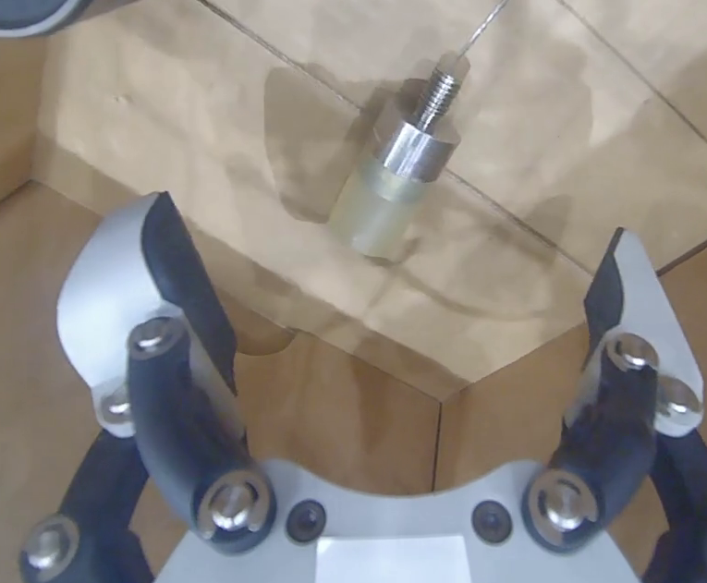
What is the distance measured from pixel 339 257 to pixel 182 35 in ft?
0.334

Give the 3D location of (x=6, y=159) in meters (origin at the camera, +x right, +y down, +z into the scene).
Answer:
(-0.135, -0.051, 0.177)

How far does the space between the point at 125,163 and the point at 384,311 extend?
126mm

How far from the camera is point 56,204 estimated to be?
19.6 cm

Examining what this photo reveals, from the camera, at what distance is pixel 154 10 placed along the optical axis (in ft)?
0.434

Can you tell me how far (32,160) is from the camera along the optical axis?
0.188 metres

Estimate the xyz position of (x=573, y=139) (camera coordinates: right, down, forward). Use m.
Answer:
(0.071, -0.048, 0.131)

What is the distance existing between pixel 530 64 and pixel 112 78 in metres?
0.142

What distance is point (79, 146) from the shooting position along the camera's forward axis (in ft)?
0.581

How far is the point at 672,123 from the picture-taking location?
0.390 feet

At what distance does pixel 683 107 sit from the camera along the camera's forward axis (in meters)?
0.115

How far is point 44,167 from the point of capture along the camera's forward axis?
0.621 ft

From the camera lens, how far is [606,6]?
0.329ft

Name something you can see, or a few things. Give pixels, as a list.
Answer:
- threaded stud [404, 163]
